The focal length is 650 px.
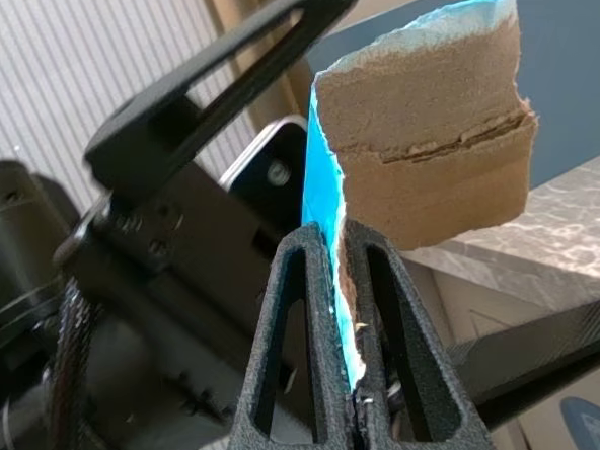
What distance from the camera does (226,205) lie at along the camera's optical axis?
190 mm

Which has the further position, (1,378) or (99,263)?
(1,378)

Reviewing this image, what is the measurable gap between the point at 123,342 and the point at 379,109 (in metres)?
0.107

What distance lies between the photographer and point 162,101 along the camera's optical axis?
0.150 metres

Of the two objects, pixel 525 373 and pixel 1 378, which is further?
pixel 1 378

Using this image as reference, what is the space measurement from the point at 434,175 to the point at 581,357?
5.5 cm

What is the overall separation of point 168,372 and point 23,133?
1.933 ft

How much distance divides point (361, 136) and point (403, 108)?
0.010 meters

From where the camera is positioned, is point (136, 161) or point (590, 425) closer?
point (136, 161)

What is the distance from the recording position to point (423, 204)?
15.6 cm

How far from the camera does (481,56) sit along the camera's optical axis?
13.9 centimetres

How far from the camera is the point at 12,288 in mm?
223

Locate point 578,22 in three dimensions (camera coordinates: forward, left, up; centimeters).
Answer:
(59.1, -24.4, 17.7)

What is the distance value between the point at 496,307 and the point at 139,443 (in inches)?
18.05

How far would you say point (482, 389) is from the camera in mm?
160

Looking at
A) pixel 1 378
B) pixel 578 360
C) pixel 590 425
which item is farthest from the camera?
pixel 590 425

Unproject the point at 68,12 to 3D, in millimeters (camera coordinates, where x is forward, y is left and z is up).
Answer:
(690, 245, 223)

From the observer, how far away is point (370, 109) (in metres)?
0.134

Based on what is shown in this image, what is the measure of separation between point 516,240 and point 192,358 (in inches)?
14.76

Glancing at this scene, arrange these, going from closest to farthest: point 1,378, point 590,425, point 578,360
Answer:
point 578,360
point 1,378
point 590,425

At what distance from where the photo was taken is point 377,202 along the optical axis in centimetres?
15.1

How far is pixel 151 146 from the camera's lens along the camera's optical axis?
153 mm

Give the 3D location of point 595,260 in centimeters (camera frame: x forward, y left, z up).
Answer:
(41.7, -18.6, -2.3)
